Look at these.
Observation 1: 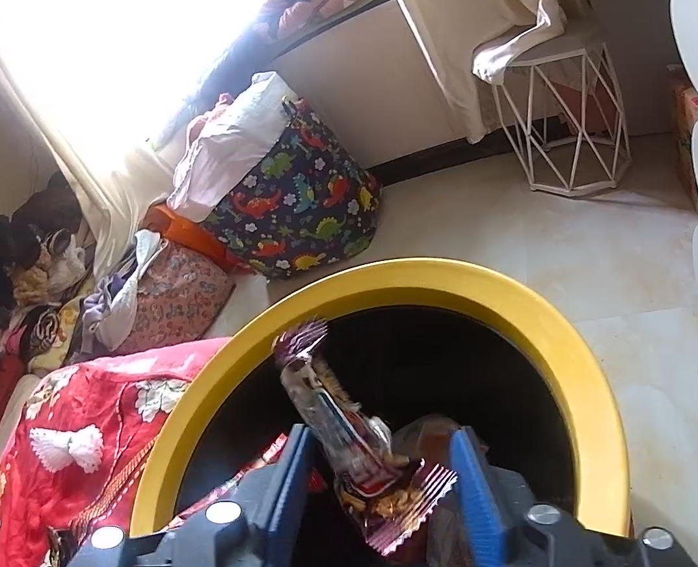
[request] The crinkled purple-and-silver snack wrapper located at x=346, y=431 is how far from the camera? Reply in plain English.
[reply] The crinkled purple-and-silver snack wrapper located at x=346, y=431 lies at roughly 15cm from the camera.
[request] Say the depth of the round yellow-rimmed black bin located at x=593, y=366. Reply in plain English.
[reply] The picture puts the round yellow-rimmed black bin located at x=593, y=366 at a depth of 13cm.
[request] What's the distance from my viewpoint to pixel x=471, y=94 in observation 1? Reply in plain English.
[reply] Measured from the camera, pixel x=471, y=94 in observation 1 is 99cm away.
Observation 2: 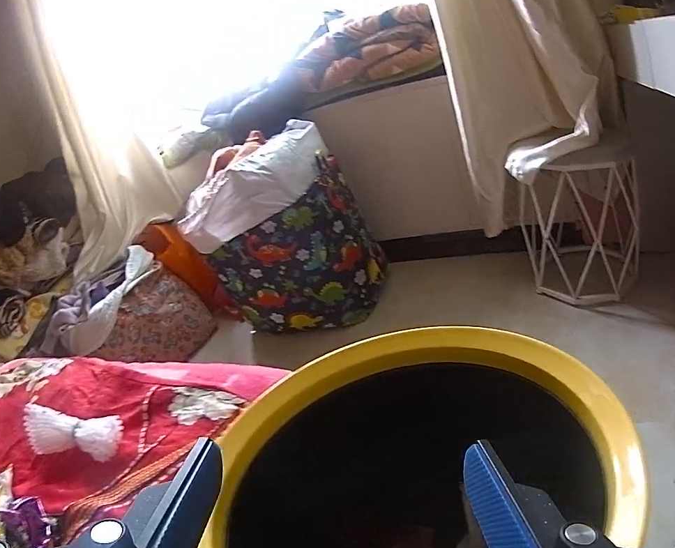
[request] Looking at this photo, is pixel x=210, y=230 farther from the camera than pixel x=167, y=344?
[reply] No
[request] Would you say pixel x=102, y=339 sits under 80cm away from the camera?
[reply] No
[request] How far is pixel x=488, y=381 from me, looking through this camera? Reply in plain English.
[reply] From where the picture was taken, pixel x=488, y=381 is about 29cm away.
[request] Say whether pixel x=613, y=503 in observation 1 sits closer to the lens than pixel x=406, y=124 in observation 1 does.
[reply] Yes
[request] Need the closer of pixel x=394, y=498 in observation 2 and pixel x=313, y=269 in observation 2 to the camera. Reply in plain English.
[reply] The nearer to the camera, of pixel x=394, y=498 in observation 2 and pixel x=313, y=269 in observation 2, is pixel x=394, y=498 in observation 2.
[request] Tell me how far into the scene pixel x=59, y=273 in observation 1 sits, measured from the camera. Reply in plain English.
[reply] The distance between the lens and pixel x=59, y=273 in observation 1 is 150cm.
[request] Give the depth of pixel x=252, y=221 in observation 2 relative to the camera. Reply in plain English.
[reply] Seen from the camera, pixel x=252, y=221 in observation 2 lies at a depth of 117cm.
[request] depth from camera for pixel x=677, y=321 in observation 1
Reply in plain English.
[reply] The distance from the camera to pixel x=677, y=321 in observation 1 is 57cm.
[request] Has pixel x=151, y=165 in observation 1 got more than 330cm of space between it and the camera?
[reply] No
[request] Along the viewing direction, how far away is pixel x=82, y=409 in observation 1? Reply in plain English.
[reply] Seen from the camera, pixel x=82, y=409 in observation 1 lies at a depth of 39cm.
